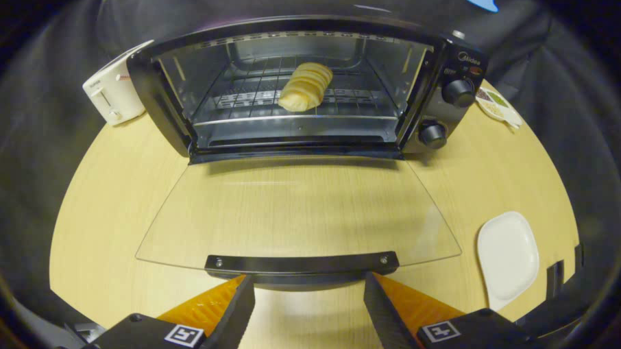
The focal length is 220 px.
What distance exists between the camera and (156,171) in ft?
0.92

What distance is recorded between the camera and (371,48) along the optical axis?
32.2 cm

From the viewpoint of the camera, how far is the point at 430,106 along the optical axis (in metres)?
0.20

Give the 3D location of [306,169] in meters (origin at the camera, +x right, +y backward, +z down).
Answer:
(-0.005, -0.285, -0.008)

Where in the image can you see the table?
(94,226)

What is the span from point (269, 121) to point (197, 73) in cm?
12.4

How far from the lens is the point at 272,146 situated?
0.861 ft

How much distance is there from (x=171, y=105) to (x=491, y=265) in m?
0.43

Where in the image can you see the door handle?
(302,263)

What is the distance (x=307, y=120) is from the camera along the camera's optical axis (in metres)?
0.26

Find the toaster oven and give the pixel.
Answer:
[306, 88]

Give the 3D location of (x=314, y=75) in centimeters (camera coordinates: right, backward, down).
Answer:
(0.4, -24.5, -13.7)

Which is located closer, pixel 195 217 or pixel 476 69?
pixel 476 69

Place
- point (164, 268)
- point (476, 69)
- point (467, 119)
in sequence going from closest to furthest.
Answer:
point (476, 69)
point (164, 268)
point (467, 119)

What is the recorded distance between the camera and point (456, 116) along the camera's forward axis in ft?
0.69

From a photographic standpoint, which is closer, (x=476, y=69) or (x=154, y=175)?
(x=476, y=69)

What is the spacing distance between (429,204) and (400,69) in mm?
194

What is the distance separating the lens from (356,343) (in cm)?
14.4

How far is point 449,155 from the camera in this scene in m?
0.32

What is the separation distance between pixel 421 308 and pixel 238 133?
0.27 meters
